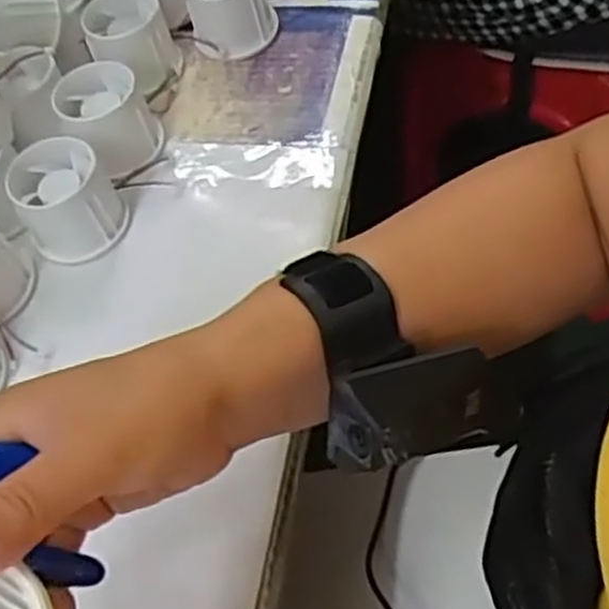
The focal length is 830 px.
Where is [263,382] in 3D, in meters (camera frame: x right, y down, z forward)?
(-0.015, 0.028, 0.307)

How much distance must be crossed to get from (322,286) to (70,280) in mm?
207

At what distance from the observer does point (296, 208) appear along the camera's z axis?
48.1cm

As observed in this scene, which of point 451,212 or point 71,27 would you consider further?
point 71,27

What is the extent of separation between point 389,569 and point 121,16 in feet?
1.300

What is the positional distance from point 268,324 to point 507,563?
22.8 centimetres

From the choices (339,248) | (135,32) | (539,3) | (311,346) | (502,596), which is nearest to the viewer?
(311,346)

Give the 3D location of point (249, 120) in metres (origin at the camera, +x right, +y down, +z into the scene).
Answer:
(-0.035, -0.117, 0.521)

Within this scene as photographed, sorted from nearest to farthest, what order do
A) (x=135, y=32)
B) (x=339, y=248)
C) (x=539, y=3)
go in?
(x=339, y=248)
(x=135, y=32)
(x=539, y=3)

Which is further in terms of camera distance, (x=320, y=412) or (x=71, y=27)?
(x=71, y=27)

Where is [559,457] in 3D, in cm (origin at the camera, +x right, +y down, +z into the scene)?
(12.5, 7.4, 42.0)

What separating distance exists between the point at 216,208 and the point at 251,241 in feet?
0.103

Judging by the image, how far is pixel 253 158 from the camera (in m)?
0.504

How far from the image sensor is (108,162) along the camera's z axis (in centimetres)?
50.0

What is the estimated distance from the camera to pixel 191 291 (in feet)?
1.554

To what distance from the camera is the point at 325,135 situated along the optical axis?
500 mm

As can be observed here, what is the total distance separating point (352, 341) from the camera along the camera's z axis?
1.067 feet

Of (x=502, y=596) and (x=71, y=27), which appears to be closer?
(x=502, y=596)

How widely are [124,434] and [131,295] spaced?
21.2 centimetres

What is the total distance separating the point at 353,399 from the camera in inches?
11.63

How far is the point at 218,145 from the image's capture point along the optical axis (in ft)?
1.673

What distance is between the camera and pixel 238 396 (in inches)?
11.91

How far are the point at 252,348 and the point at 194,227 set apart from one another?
0.194 metres
